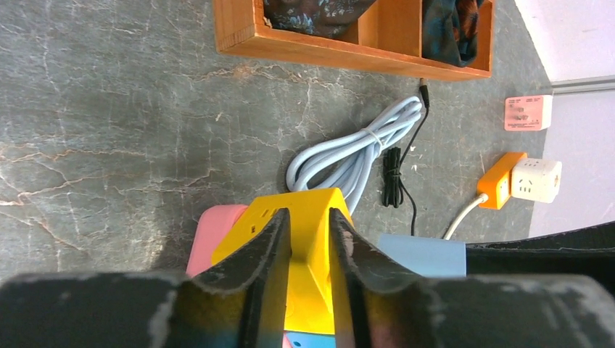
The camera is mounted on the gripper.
Input: Compute the depth of point x=430, y=172 in camera coordinates. Roughly is fine. Answer in a sentence.
Output: The depth is 41 centimetres.
Input: Camera distance of point x=302, y=110? Roughly is fine. Tell me briefly.
Output: Estimated at 26 centimetres.
Input: Could you tell me how far apart point x=594, y=207 and point x=137, y=206 really are? Roughly is fine. Tell me briefly.
Output: Roughly 93 centimetres in a straight line.
